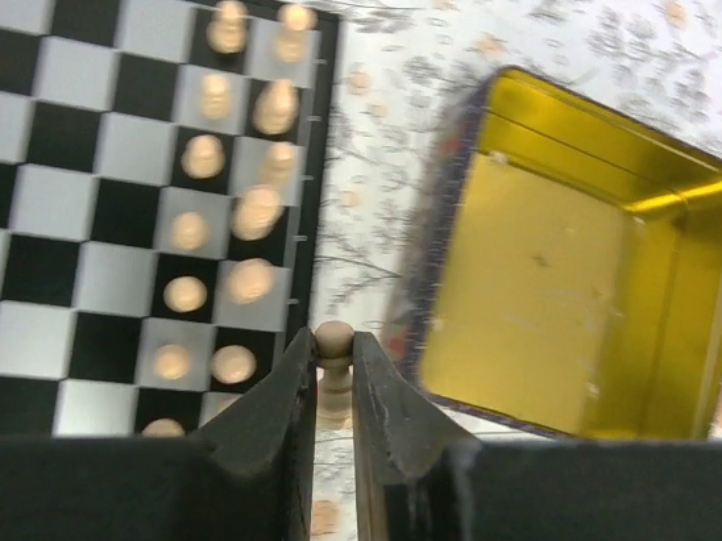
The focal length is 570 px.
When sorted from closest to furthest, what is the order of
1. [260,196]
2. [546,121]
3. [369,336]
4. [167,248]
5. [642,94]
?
[369,336] < [260,196] < [167,248] < [546,121] < [642,94]

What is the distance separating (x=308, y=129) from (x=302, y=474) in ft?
0.738

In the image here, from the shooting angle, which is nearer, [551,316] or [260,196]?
[260,196]

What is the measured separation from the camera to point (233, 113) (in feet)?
0.928

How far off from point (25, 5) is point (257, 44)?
10.9 cm

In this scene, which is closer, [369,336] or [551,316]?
[369,336]

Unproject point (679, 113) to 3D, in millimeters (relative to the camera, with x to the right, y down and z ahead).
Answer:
(211, -104, 384)

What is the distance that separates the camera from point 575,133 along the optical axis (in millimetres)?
318

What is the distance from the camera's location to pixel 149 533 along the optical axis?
0.032 m

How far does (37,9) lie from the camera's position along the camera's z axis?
262 millimetres

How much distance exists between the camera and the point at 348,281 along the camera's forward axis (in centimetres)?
30.8

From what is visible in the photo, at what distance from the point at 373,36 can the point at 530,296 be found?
0.576 ft

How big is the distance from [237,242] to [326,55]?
0.365ft

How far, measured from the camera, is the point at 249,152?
283 mm

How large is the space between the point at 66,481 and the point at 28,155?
0.882ft

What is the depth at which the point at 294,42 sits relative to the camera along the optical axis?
28.3 centimetres

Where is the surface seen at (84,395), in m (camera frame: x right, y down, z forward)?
(-0.124, 0.056, 0.250)

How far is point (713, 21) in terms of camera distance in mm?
401

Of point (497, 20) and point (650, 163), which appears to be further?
point (497, 20)

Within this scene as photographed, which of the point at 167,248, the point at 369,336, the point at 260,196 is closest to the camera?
the point at 369,336

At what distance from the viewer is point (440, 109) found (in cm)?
33.5

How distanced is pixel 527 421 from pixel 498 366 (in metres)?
0.035

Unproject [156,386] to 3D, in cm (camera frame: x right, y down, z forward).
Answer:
(-9.5, 5.4, 25.9)
